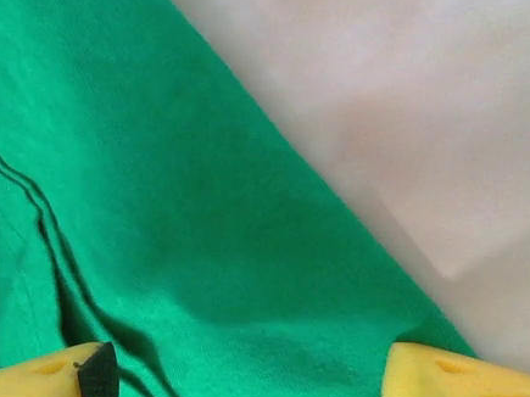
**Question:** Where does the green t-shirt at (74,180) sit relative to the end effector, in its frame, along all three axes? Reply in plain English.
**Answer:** From the current fingertip position, the green t-shirt is reached by moving 2.0 inches to the left, 0.6 inches up and 2.2 inches forward.

